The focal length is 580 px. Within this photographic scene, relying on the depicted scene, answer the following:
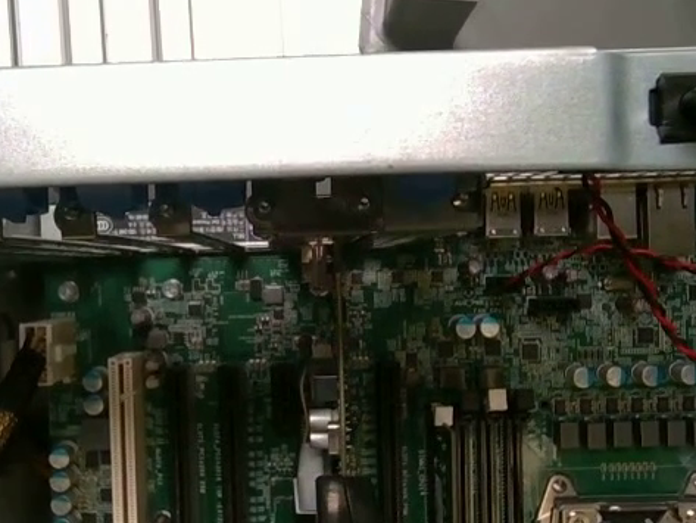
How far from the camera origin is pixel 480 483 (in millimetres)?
231

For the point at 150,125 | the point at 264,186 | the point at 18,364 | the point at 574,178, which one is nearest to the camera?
the point at 150,125

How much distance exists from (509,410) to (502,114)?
0.547 feet

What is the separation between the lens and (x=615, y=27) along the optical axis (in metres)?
0.253

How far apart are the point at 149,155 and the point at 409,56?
0.038 m

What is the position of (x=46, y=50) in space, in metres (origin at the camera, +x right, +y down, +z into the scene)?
(-0.131, -0.092, 0.242)

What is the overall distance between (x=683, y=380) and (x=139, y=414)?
0.210 m

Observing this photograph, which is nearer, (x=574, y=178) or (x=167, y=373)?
(x=574, y=178)

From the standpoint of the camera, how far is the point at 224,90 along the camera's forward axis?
0.079 metres

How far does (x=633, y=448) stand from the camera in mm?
236

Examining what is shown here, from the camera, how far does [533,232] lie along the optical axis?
22.2 centimetres

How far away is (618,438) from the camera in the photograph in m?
0.232

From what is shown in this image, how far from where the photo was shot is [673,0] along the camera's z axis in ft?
0.835

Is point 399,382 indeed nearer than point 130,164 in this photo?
No

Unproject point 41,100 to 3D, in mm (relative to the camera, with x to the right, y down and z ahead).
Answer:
(-42, -22, 77)

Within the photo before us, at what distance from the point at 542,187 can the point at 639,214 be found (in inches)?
1.46

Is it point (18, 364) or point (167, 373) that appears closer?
point (18, 364)

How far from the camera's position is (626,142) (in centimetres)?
8.3

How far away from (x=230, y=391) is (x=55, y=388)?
0.071 meters

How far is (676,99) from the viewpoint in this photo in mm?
83

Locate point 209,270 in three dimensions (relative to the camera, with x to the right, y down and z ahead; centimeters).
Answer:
(-5.5, 0.4, 22.8)

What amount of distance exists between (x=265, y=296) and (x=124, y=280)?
0.057 metres

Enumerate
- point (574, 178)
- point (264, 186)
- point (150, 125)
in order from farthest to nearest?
1. point (574, 178)
2. point (264, 186)
3. point (150, 125)
